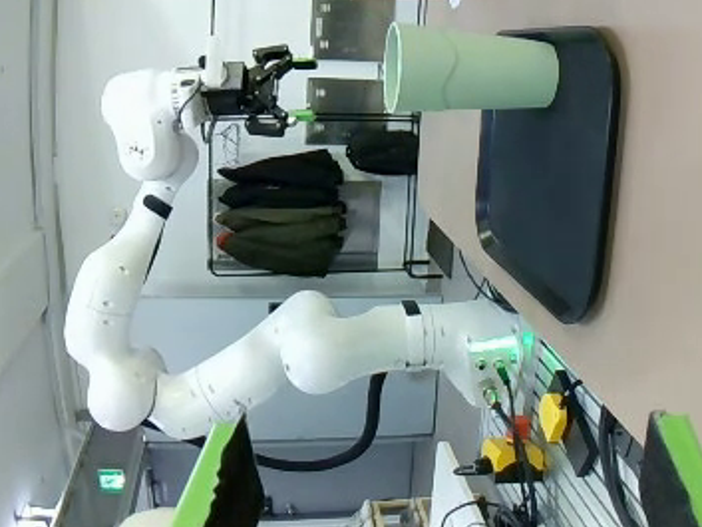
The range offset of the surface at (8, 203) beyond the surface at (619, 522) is 2.83m.
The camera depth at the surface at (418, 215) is 4.77m.
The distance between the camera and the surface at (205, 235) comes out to 4.52m.
